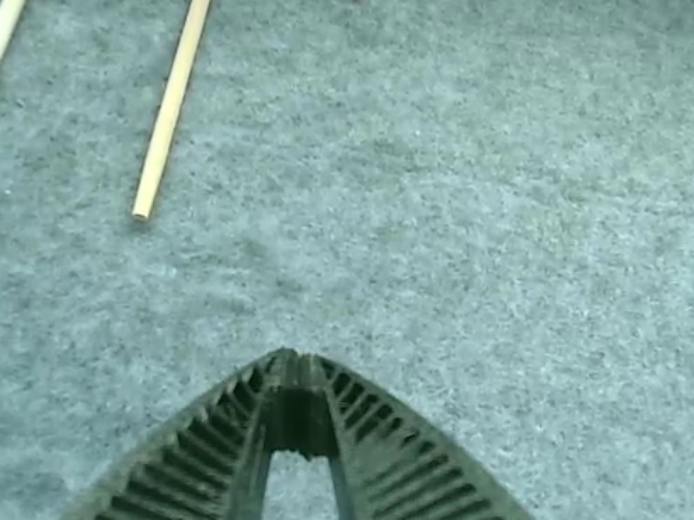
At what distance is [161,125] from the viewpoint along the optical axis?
19.6cm

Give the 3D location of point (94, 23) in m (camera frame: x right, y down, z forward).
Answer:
(-0.084, -0.079, 0.207)

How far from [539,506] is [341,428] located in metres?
0.11

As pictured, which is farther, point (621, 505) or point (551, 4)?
point (551, 4)

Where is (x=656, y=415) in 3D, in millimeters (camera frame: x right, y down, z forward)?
(99, 49, 208)

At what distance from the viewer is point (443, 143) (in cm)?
22.6

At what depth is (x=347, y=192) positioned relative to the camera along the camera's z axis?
0.684 feet

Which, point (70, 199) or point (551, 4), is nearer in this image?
point (70, 199)

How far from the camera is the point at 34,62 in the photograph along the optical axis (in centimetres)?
19.6

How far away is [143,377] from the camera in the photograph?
169mm

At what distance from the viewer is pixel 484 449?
18.9cm

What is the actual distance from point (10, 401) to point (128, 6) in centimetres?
13.3

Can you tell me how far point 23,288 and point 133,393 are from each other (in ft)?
0.14

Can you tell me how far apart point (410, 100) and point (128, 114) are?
98 mm

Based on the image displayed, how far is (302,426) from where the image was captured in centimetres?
11.4

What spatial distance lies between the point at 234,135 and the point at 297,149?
0.069ft

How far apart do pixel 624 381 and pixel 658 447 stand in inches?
0.84

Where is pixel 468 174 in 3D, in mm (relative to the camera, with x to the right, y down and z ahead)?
(43, -30, 224)

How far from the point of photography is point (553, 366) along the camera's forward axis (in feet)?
0.67

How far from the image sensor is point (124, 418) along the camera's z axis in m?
0.17
